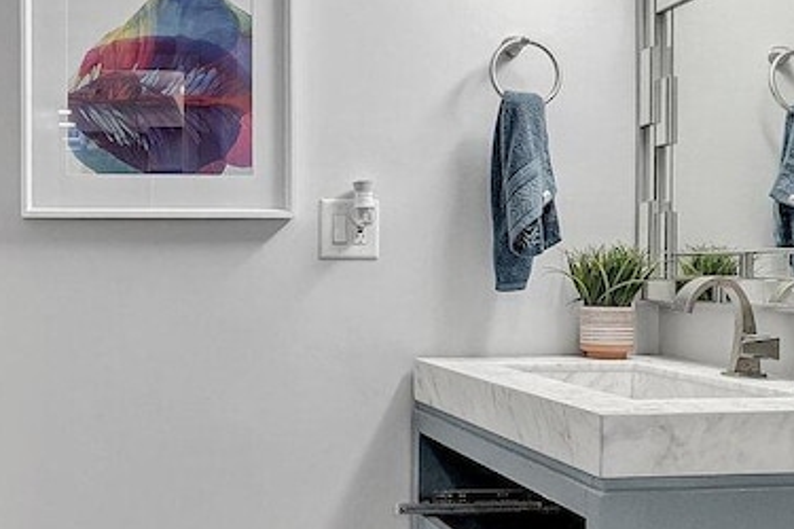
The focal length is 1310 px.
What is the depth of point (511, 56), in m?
2.869
